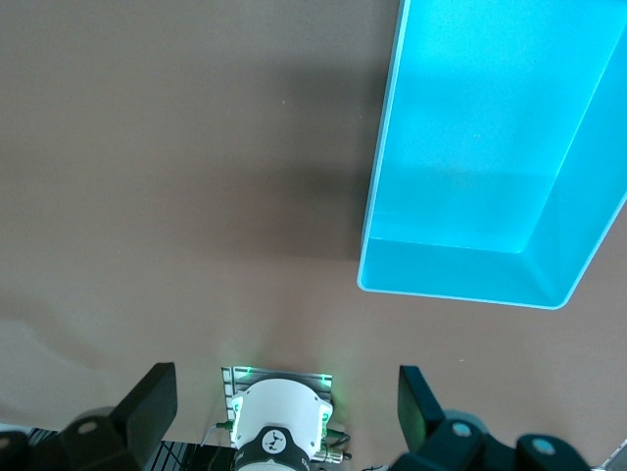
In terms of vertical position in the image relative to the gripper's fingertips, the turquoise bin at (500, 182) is further up.
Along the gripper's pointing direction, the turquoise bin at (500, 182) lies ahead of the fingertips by 31 centimeters.
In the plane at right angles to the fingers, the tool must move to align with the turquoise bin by 24 centimeters to the right and 9 centimeters up.
